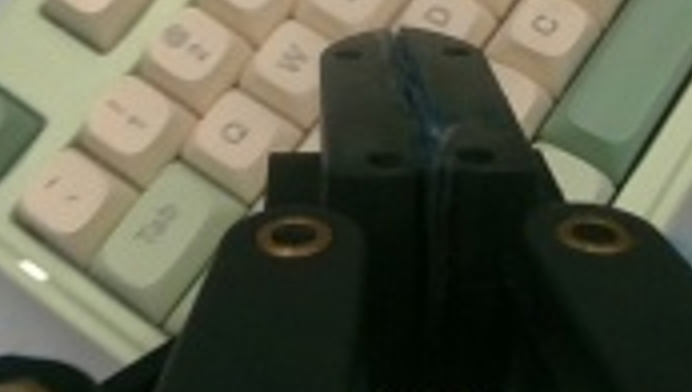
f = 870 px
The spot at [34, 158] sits 7 inches from the camera.
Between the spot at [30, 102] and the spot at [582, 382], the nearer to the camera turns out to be the spot at [582, 382].
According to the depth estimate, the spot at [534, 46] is 7 inches from the camera.
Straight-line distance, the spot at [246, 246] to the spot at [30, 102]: 5 inches.
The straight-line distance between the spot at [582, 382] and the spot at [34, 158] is 5 inches.
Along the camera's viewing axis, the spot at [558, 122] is 6 inches out.
